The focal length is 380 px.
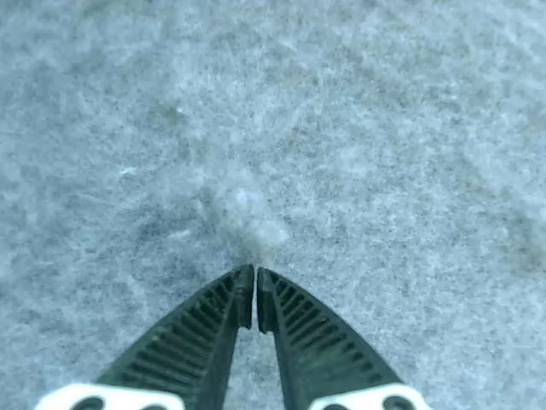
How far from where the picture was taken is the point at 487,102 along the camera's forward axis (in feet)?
0.48

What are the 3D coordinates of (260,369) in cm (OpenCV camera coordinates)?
(-0.7, 5.5, 12.9)

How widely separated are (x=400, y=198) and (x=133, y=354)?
0.10 m

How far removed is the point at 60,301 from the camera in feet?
0.43

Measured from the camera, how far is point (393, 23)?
0.15 m

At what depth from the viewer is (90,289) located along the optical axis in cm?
13.1

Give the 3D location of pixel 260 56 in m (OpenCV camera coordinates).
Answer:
(-0.008, -0.056, 0.145)

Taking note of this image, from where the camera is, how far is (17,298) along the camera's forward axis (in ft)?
0.43

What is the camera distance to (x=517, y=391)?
0.13 m

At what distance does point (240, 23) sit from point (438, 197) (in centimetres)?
9.8

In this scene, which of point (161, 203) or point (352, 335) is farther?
point (161, 203)

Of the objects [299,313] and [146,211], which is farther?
[146,211]

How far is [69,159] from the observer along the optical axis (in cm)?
13.7

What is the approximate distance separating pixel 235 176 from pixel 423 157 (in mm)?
69

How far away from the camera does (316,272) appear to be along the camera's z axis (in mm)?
134

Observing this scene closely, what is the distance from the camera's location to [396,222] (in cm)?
13.8

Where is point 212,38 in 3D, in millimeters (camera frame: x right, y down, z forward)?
(-26, -63, 145)

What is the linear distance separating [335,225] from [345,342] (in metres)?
0.05

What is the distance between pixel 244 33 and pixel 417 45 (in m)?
0.07

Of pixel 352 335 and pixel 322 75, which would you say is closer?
pixel 352 335

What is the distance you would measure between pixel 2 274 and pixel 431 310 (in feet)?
0.49
